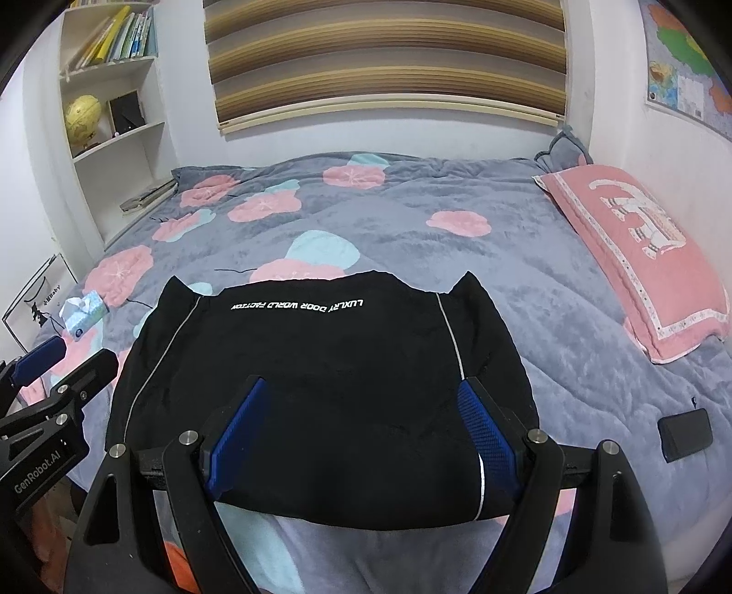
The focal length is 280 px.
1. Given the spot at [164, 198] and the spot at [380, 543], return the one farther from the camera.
spot at [164, 198]
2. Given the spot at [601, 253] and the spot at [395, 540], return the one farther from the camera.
spot at [601, 253]
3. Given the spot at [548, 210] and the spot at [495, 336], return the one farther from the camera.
spot at [548, 210]
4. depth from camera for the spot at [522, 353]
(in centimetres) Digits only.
35.1
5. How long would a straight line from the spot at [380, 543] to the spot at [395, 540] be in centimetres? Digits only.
1.3
